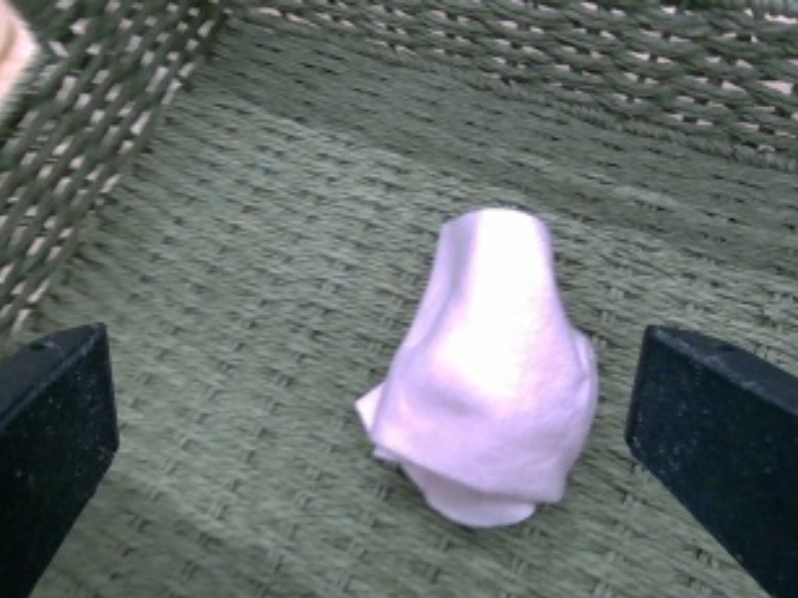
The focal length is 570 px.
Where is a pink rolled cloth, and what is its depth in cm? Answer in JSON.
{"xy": [492, 378], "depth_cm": 15.7}
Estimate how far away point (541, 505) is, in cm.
18.8
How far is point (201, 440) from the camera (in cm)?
21.1
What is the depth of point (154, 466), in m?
0.211
